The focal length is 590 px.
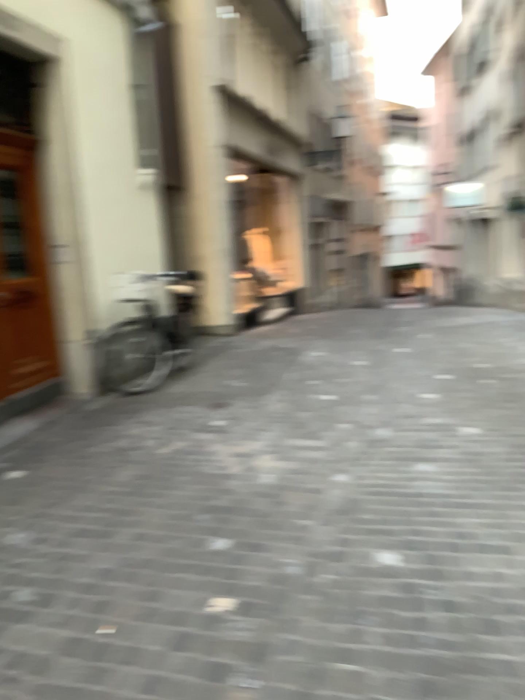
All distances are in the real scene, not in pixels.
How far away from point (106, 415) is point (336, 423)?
1849mm

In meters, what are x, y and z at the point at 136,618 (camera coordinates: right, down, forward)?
(-0.48, 1.02, 2.23)

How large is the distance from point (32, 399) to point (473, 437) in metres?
3.50

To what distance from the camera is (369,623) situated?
2.14 m

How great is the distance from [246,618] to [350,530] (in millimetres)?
775

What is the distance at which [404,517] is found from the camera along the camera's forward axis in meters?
2.89

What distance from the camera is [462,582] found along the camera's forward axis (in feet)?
7.66

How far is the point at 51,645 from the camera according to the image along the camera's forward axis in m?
2.09

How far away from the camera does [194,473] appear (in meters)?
3.56

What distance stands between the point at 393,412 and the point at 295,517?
1.84m

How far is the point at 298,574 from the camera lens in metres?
2.47

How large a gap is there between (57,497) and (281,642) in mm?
1712

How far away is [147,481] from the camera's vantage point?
345 centimetres

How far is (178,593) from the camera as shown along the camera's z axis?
2.37 m

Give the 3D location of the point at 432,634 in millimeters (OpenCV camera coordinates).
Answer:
(589, 1002, 2064)

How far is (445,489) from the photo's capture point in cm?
316

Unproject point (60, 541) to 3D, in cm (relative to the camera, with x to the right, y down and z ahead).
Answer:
(-96, 92, 280)
